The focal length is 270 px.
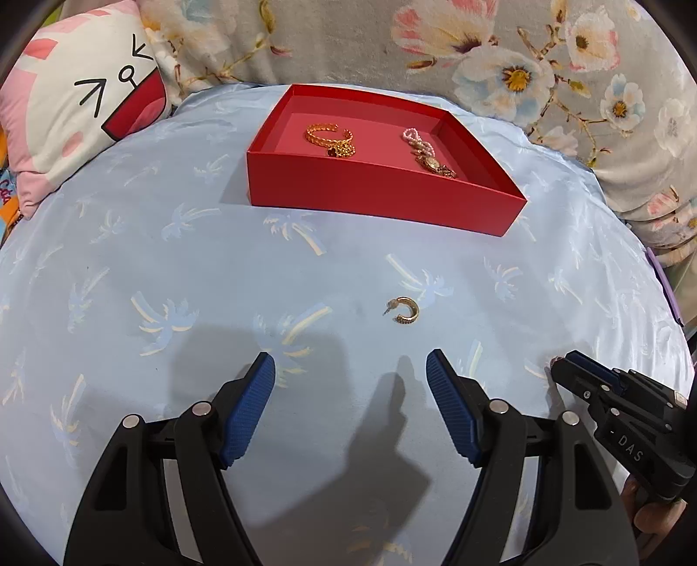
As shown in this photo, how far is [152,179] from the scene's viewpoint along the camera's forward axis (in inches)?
8.16

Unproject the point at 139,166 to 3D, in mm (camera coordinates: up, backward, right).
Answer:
(136, -221, -245)

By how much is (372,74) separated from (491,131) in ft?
0.80

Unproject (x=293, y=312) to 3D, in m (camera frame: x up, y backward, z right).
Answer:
(-0.017, -0.150, -0.031)

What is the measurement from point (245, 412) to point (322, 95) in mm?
395

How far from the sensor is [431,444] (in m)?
0.11

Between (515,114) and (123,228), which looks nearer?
(123,228)

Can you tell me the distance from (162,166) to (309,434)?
0.976 feet

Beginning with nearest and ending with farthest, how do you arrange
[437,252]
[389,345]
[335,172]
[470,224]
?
1. [389,345]
2. [335,172]
3. [437,252]
4. [470,224]

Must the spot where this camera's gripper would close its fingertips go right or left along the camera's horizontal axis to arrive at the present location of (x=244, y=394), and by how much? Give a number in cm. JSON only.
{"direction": "left", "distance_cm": 3.5}

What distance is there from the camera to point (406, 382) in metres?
0.13

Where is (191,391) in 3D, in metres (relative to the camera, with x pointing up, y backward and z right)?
(-0.055, -0.110, -0.079)

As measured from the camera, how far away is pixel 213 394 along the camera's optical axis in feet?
0.37

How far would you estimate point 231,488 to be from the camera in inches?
3.38

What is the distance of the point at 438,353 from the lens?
0.354ft

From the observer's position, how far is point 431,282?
7.12 inches

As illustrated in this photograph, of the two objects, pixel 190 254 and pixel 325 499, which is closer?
pixel 325 499

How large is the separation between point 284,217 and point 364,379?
13.3 centimetres

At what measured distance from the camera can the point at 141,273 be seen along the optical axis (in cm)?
14.4

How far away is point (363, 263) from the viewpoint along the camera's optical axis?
18.2cm

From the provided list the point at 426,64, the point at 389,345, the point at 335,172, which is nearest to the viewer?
the point at 389,345

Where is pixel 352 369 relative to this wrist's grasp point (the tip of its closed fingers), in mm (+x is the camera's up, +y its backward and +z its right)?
(-10, -4, 2)

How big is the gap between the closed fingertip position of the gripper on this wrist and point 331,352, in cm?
1.2

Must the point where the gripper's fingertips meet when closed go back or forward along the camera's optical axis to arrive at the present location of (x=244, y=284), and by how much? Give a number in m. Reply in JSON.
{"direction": "forward", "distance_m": 0.025}

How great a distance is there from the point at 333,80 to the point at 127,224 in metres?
0.44

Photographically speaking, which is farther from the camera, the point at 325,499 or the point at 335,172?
the point at 335,172

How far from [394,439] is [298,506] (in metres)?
0.06
